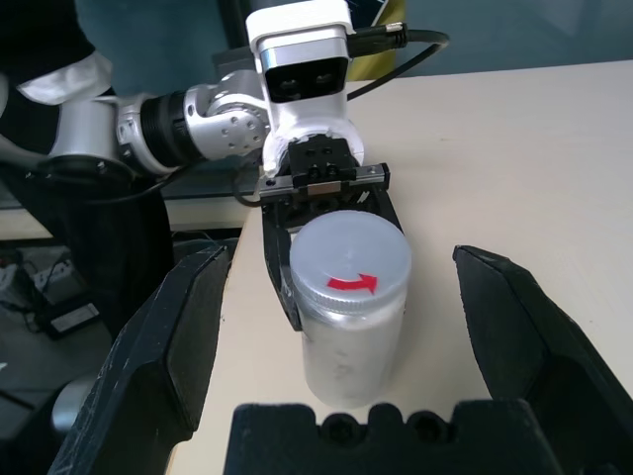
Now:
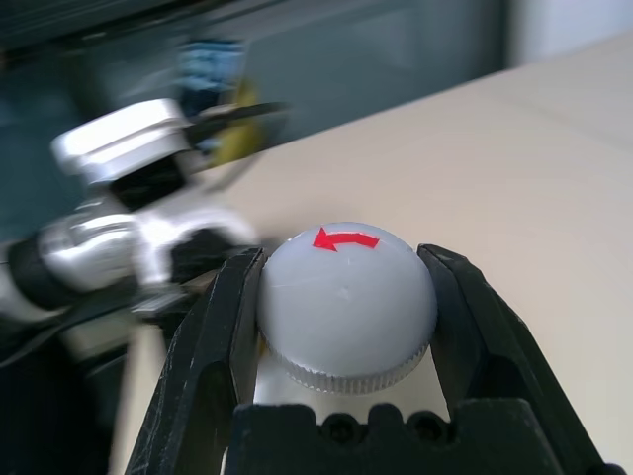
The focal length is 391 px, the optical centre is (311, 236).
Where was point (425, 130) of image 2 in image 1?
[578, 100]
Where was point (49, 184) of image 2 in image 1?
[176, 63]
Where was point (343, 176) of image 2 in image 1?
[466, 127]
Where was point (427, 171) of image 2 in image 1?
[564, 147]
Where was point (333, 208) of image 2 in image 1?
[446, 157]
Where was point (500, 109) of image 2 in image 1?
out of view
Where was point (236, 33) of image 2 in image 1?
out of view
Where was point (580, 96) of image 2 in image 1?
out of view
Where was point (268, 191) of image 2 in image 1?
[382, 121]
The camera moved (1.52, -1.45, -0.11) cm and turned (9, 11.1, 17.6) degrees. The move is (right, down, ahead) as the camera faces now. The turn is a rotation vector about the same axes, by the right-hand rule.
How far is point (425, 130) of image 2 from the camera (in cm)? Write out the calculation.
In image 1: (578, 100)
Lens distortion: small
Without the rotation = (578, 100) rotated by (-9, -11.1, -17.6) degrees = (434, 121)
Disparity in x = 434 - 425 = 9 px, too small to triangulate
Estimated depth: about 61.1 cm
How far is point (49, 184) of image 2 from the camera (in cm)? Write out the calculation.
In image 1: (176, 63)
Lens distortion: small
Without the rotation = (176, 63) rotated by (-9, -11.1, -17.6) degrees = (53, 180)
Disparity in x = 53 - 49 = 4 px, too small to triangulate
Estimated depth: about 116.4 cm
